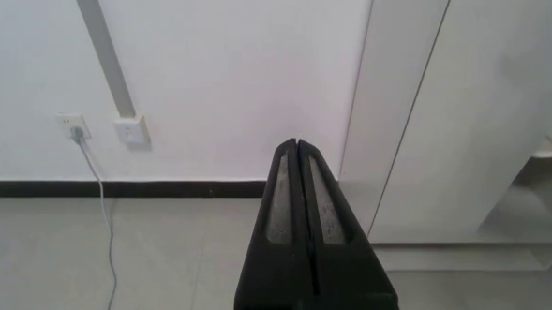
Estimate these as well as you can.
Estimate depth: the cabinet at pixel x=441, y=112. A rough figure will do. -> ~21 inches
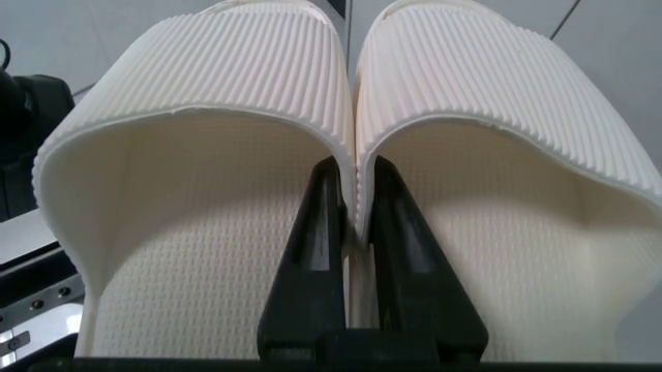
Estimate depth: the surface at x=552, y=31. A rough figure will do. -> ~10 inches
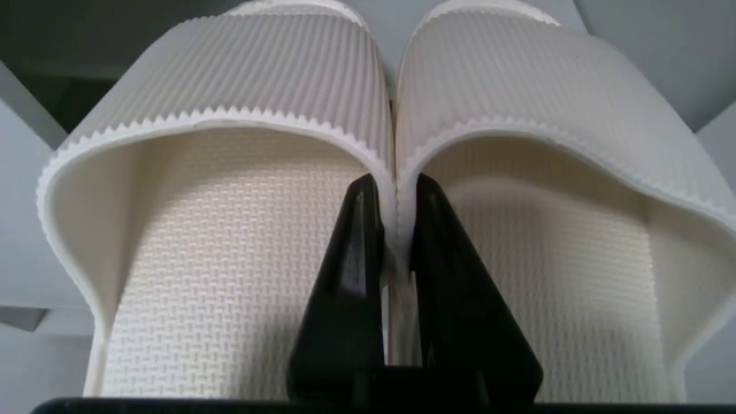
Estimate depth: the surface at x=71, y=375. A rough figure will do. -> ~18 inches
